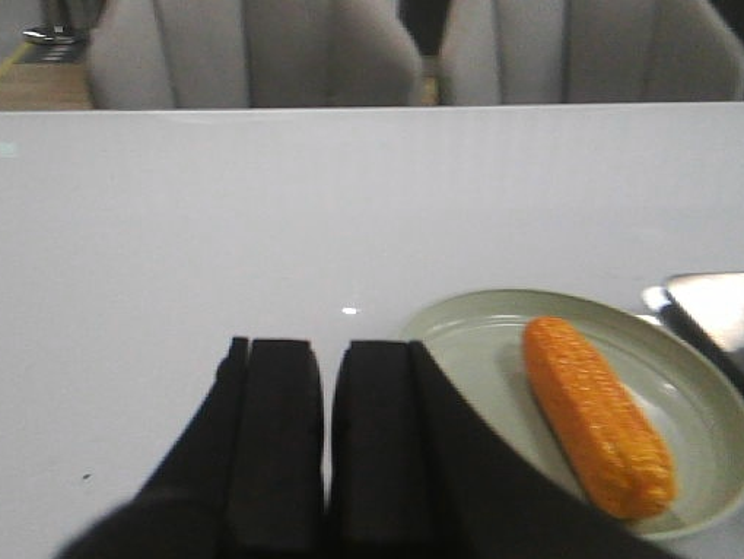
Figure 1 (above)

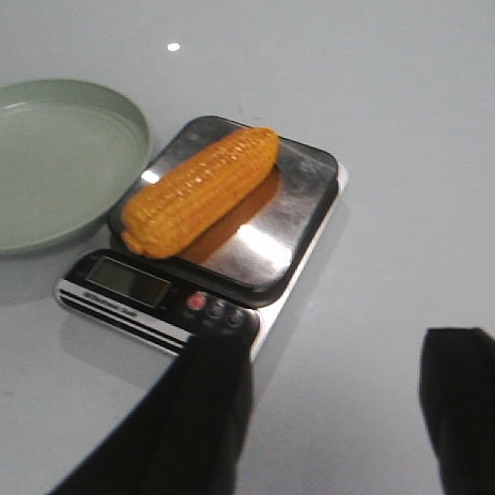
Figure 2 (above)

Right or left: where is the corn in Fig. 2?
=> left
